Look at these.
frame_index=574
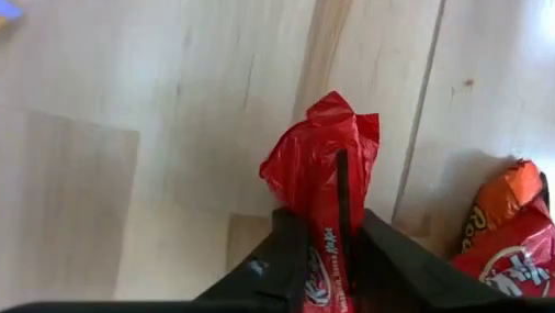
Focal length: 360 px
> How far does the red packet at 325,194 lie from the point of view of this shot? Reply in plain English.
The range from the camera to the red packet at 325,194 is 92 mm.
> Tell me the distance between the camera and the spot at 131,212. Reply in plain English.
Relative to the camera, the spot at 131,212 sits at a depth of 110 mm.
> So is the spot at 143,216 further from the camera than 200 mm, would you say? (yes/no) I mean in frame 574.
No.
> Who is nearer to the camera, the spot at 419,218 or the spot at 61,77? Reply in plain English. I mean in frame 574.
Of the spot at 419,218 and the spot at 61,77, the one in front from the camera's view is the spot at 61,77.
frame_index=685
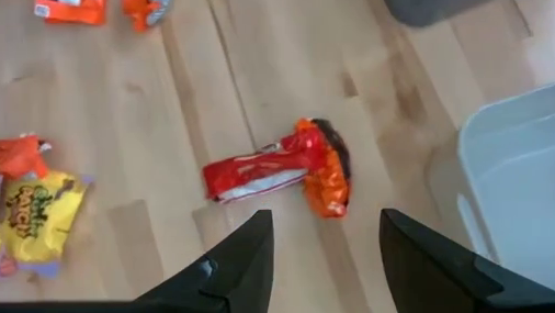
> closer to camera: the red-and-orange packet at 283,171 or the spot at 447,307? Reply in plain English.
Of the spot at 447,307 and the red-and-orange packet at 283,171, the one nearer the lens is the spot at 447,307.
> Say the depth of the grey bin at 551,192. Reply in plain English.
Seen from the camera, the grey bin at 551,192 lies at a depth of 236 mm.
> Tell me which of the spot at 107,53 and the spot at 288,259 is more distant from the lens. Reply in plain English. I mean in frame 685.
Comparing how far the spot at 107,53 and the spot at 288,259 are from the camera, the farther is the spot at 107,53.
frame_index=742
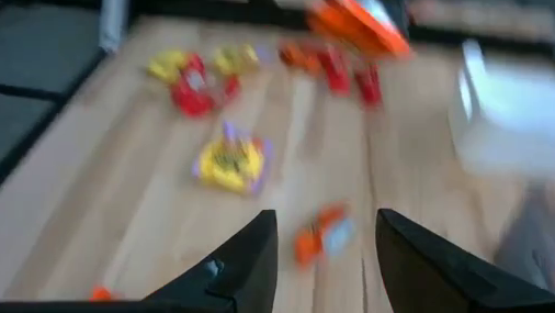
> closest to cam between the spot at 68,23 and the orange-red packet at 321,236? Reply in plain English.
Looking at the spot at 68,23 and the orange-red packet at 321,236, the camera sits closer to the orange-red packet at 321,236.
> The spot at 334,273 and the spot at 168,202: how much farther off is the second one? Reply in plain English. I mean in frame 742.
The distance from the camera to the spot at 168,202 exceeds that to the spot at 334,273 by 49 mm.
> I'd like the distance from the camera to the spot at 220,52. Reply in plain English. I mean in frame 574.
The spot at 220,52 is at a depth of 110 mm.
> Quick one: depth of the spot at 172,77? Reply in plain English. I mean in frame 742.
The z-distance from the camera to the spot at 172,77 is 494 mm.
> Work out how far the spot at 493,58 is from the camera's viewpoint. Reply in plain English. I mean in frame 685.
Along the camera's viewing axis, the spot at 493,58 is 263 mm out.
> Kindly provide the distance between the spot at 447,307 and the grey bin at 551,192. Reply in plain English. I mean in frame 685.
From the spot at 447,307 to the grey bin at 551,192 it is 233 mm.
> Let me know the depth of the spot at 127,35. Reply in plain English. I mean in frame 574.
Along the camera's viewing axis, the spot at 127,35 is 105 mm out.
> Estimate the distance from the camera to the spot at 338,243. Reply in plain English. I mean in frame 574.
The range from the camera to the spot at 338,243 is 92 mm.
